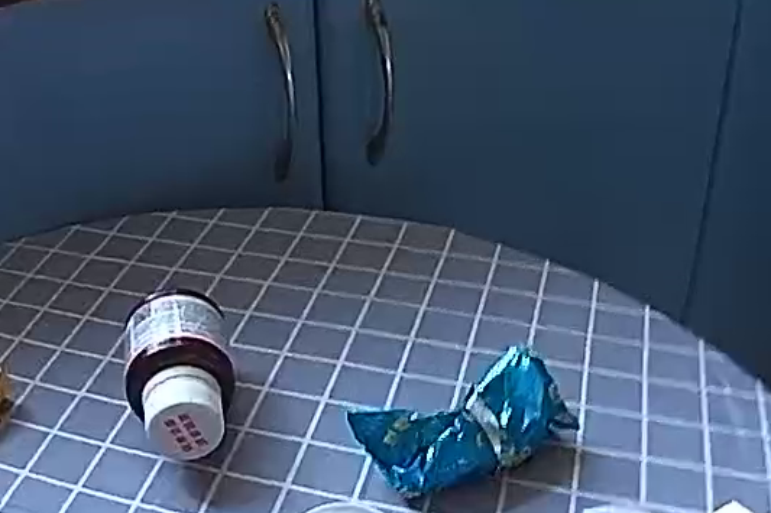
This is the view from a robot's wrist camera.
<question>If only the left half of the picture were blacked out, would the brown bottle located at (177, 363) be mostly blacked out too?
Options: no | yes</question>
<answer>yes</answer>
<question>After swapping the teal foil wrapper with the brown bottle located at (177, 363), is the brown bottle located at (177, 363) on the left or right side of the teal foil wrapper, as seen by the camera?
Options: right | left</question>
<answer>right</answer>
